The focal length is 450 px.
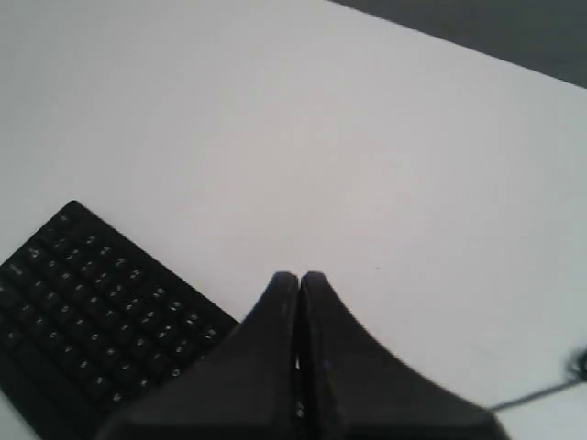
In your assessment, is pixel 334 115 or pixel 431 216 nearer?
pixel 431 216

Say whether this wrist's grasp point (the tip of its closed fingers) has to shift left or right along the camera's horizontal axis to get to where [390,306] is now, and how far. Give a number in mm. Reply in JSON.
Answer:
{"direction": "right", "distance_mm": 73}

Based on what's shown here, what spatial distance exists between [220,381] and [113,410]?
1.022 feet

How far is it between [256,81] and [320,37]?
0.098 meters

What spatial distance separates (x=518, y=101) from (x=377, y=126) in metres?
0.141

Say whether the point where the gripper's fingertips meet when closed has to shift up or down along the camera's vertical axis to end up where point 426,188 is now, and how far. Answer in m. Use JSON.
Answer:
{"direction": "up", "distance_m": 0.046}

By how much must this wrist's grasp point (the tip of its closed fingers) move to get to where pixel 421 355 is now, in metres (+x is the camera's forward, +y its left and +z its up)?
(0.208, -0.091, -0.077)

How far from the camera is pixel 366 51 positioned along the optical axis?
1.676 feet

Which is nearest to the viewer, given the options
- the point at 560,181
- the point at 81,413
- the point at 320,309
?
the point at 320,309

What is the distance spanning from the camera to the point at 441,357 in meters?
0.326

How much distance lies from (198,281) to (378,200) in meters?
0.173

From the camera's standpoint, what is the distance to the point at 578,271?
1.153 feet

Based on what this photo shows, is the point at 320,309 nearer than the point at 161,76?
Yes

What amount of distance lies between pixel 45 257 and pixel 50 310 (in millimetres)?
52

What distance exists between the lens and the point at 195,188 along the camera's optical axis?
0.441 metres

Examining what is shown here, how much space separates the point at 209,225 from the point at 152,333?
0.109 metres

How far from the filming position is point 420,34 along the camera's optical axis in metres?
0.517

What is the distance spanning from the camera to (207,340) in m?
0.346

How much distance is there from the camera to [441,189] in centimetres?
40.3

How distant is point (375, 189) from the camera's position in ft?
1.343

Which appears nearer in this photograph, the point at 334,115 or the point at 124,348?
the point at 124,348

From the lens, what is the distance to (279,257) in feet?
1.287

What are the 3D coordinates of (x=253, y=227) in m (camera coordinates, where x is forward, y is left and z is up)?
(0.412, 0.036, -0.023)

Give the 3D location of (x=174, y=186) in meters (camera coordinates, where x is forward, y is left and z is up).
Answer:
(0.445, 0.116, 0.016)

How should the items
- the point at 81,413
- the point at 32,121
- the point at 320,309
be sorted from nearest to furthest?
1. the point at 320,309
2. the point at 81,413
3. the point at 32,121

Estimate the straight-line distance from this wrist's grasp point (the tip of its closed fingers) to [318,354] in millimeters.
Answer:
44

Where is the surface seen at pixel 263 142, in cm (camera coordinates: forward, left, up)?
(45.6, 2.9, 6.0)
